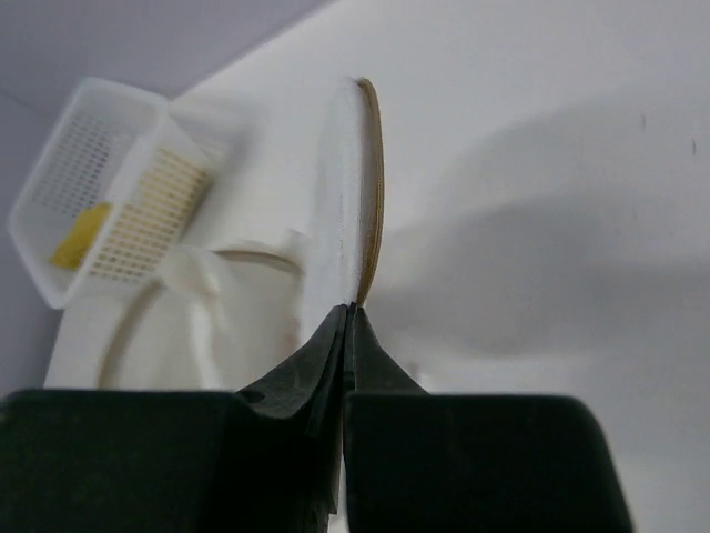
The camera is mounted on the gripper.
**Question:** What's the distance to the spot at [213, 198] from the camera position? Reply in plain English.
**Answer:** The camera is separated from the spot at [213, 198] by 54.9 centimeters.

**Question:** So how far is the spot at [693, 109] from the spot at [504, 289]? Reply in plain English.
**Answer:** In the real scene, the spot at [693, 109] and the spot at [504, 289] are separated by 16.3 centimeters, point to point.

**Question:** Work out how far the spot at [230, 169] is from the camera's viewpoint. Reply in plain English.
**Answer:** From the lens, the spot at [230, 169] is about 54.8 centimeters away.

**Question:** Quick one: the spot at [580, 466] or the spot at [676, 378], which is farther out from the camera? Reply in plain English.
**Answer:** Depth comparison of the spot at [676, 378] and the spot at [580, 466]: the farther is the spot at [676, 378].

